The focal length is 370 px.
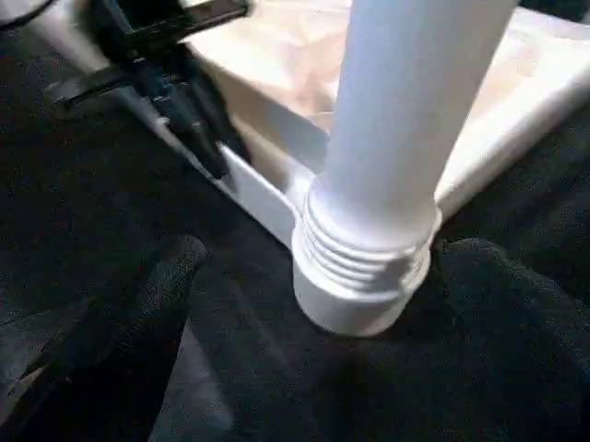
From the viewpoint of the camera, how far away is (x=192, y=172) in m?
0.26

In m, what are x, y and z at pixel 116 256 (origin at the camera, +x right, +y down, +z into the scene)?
(-0.100, 0.018, 0.204)

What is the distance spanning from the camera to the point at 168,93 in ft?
0.69

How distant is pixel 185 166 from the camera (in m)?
0.26

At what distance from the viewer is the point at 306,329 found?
175 millimetres

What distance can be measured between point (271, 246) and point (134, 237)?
8.1cm

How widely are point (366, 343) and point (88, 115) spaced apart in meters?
0.29

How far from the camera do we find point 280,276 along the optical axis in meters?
0.20

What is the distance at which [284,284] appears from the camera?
192 mm

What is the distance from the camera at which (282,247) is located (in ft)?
0.69

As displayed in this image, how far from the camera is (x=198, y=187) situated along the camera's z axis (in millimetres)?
245

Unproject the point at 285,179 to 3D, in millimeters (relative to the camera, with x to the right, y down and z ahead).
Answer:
(-7, -32, 254)

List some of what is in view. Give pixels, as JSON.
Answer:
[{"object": "leg", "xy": [406, 128]}]

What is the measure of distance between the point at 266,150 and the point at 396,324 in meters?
0.16
